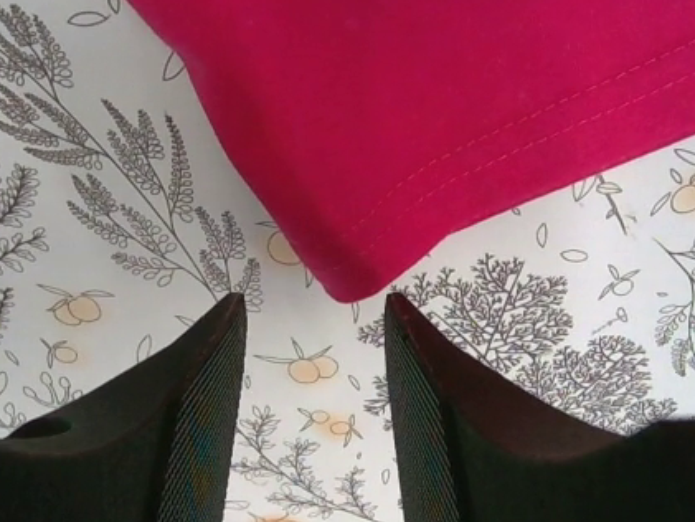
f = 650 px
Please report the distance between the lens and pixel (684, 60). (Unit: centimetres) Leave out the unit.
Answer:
13.6
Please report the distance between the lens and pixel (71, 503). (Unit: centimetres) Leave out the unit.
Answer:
4.9
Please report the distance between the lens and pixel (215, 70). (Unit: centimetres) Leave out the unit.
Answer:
13.1
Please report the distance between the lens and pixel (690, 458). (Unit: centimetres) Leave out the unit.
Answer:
3.4
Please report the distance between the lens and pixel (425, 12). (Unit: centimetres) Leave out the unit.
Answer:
12.7
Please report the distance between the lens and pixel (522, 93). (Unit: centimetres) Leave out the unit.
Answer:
14.0
